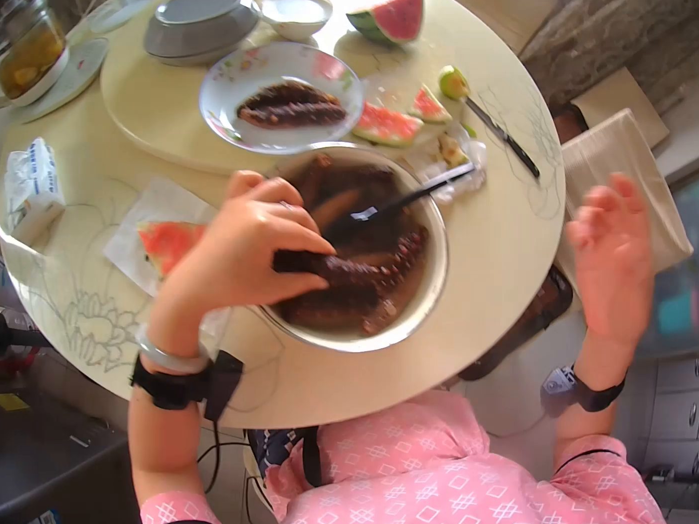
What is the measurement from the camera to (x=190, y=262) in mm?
206

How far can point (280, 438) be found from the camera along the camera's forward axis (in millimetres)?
414

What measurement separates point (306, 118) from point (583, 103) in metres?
1.490

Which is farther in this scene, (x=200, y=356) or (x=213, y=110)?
(x=213, y=110)

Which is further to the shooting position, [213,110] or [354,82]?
[354,82]

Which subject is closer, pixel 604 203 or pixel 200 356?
pixel 604 203

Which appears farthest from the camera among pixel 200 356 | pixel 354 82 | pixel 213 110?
pixel 354 82

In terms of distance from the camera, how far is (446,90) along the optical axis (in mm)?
416

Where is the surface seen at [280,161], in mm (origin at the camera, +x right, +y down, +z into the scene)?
(-68, -98, 284)

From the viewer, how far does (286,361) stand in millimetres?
314

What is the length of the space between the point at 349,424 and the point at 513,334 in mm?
538

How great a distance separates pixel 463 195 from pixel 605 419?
365 mm

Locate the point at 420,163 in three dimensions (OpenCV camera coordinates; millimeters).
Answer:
(101, -142, 419)

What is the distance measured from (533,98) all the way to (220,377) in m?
0.819

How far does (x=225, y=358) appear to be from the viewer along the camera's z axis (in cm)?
25.7

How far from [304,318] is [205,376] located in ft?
0.350

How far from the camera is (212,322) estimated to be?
302 mm

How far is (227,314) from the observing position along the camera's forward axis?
30.9cm

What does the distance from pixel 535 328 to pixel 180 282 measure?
0.862 m

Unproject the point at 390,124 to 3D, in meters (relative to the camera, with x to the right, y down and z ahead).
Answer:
(0.051, -0.175, 0.360)

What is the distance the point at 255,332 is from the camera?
1.030 feet

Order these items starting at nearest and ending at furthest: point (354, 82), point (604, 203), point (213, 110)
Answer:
point (604, 203) → point (213, 110) → point (354, 82)

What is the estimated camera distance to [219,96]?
1.005 ft
